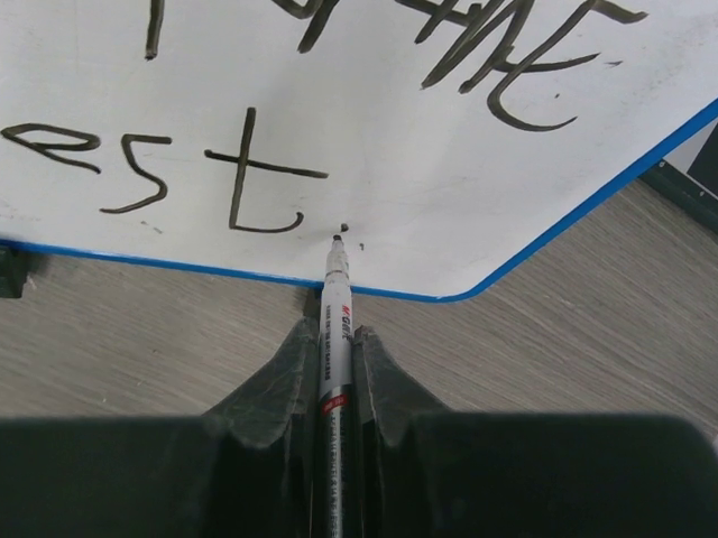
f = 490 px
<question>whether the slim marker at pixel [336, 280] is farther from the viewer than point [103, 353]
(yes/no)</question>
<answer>No</answer>
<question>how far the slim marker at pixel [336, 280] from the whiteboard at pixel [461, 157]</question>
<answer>2.2 inches</answer>
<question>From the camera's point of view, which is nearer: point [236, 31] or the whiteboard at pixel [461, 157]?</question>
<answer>Point [236, 31]</answer>
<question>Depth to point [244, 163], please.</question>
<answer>6.1 inches</answer>
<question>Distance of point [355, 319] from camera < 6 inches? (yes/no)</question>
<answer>No</answer>
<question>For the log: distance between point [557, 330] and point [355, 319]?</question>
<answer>5.2 inches</answer>
